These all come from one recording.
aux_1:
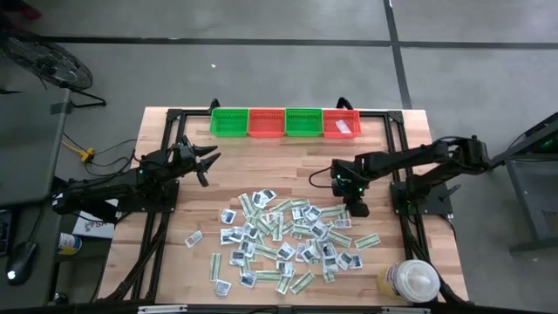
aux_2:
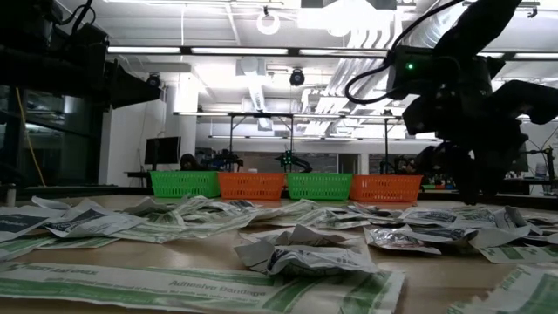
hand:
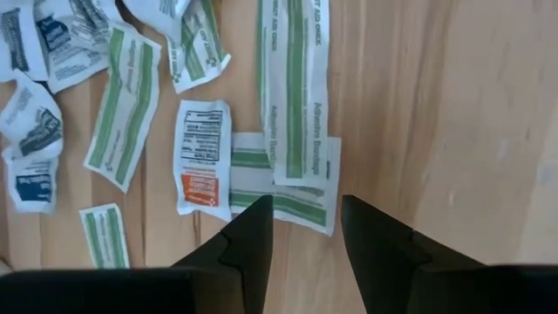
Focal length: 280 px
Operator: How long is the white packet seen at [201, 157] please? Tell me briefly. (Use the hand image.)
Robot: Somewhere around 6 centimeters.
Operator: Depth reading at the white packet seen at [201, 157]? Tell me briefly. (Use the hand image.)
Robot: Somewhere near 14 centimeters.
